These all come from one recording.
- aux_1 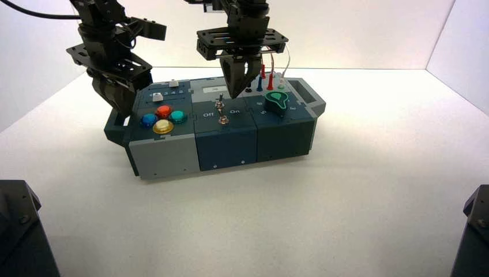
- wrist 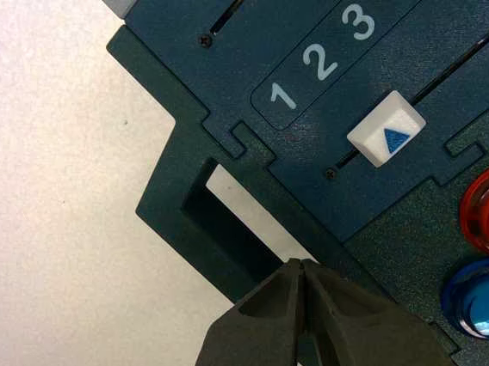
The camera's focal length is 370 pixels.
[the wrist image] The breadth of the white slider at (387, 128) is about 1.8 cm.
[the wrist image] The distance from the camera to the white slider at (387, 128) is 9.8 cm.
